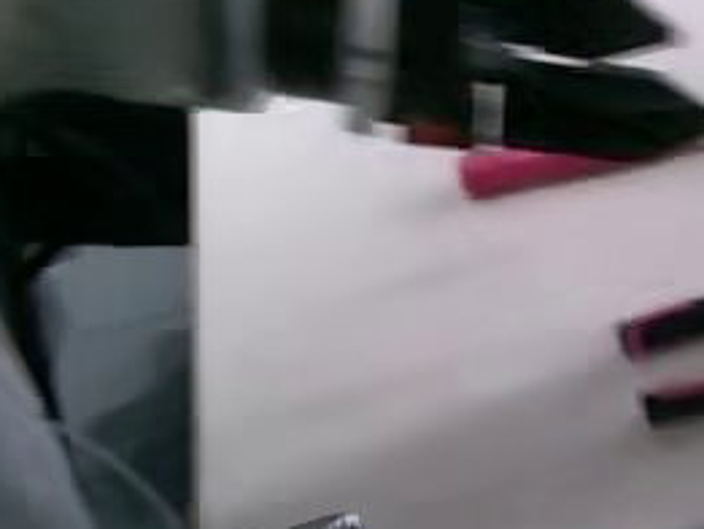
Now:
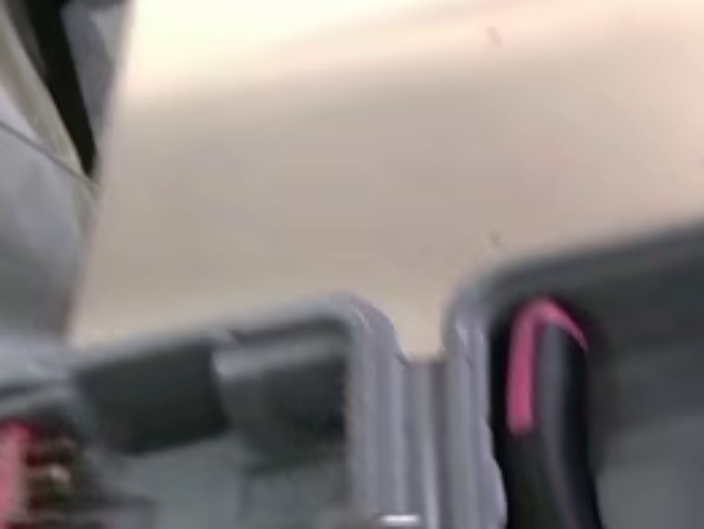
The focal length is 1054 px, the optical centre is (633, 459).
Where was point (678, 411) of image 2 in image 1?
out of view
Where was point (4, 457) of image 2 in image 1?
out of view
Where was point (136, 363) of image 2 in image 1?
out of view
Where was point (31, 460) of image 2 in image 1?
out of view
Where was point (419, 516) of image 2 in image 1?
out of view
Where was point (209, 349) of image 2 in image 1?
out of view
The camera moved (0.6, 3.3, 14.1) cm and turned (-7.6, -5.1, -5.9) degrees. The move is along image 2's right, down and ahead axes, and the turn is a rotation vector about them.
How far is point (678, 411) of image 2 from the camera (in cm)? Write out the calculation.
Match in image 1: out of view, so can't triangulate
Estimated depth ≈ 18.2 cm
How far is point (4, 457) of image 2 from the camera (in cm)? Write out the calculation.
Match in image 1: out of view, so can't triangulate
Estimated depth ≈ 18.8 cm
